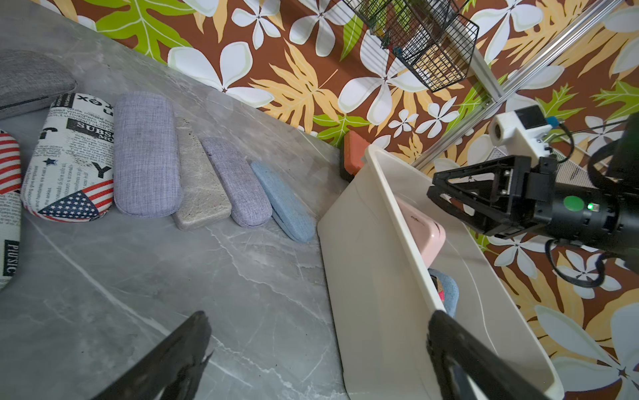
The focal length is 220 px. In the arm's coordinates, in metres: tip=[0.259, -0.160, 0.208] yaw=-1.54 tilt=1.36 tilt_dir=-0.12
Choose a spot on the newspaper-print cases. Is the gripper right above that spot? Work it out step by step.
Newspaper-print cases: pixel (69, 165)
Going straight down, the gripper lands at: (189, 399)
Gap right in the image ≈ -0.181 m
Gap up in the image ≈ 0.142 m
Image right, in the arm's axes = (cos(yaw), sin(yaw)) = (cos(-1.54), sin(-1.54)) = (0.031, -1.000)
Image up, in the arm's axes = (-sin(yaw), cos(yaw)) = (1.000, 0.031)
Move = gap right × image right + gap up × image up = -0.181 × (0.031, -1.000) + 0.142 × (1.000, 0.031) = (0.136, 0.185) m
Target = tip + move = (0.259, -0.160) + (0.136, 0.185) = (0.395, 0.025) m
Length of the move = √(0.136² + 0.185²) = 0.230 m
Lined up (within 0.02 m)? 0.230 ≥ 0.02, so no
